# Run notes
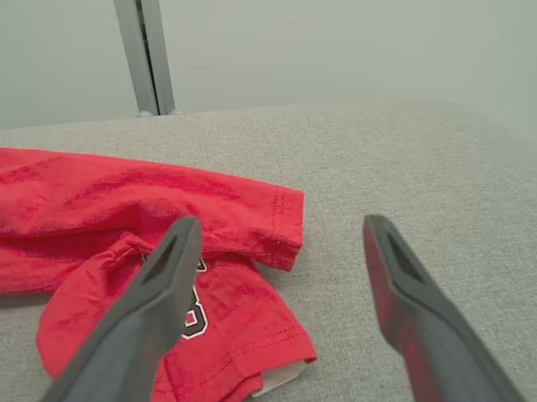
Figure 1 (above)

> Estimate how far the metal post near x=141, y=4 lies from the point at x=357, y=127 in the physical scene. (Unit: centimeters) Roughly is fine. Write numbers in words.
fifty-one centimetres
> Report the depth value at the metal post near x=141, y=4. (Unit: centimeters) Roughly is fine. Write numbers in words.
seventy-three centimetres
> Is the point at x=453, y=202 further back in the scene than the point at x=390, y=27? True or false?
false
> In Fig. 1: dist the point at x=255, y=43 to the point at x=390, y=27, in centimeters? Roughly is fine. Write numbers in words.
twenty-six centimetres
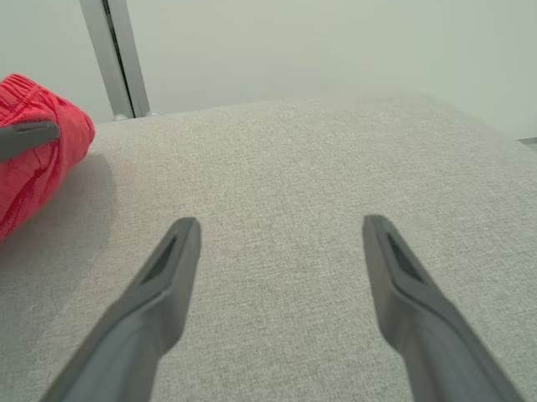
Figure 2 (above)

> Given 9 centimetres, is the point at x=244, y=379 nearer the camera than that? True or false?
false
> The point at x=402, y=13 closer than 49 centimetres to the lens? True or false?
false
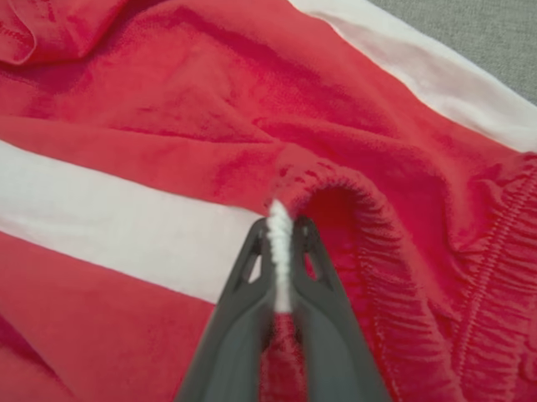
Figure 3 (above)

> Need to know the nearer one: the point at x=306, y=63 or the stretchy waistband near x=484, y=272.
the stretchy waistband near x=484, y=272
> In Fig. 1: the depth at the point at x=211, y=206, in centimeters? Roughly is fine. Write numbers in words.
twenty-four centimetres
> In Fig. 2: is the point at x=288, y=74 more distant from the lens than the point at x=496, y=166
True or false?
true
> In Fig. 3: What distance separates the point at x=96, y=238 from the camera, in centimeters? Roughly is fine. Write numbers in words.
fourteen centimetres
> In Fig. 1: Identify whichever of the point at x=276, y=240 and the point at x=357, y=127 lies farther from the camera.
the point at x=357, y=127
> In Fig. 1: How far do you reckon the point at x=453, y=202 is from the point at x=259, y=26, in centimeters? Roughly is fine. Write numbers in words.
fifty-eight centimetres
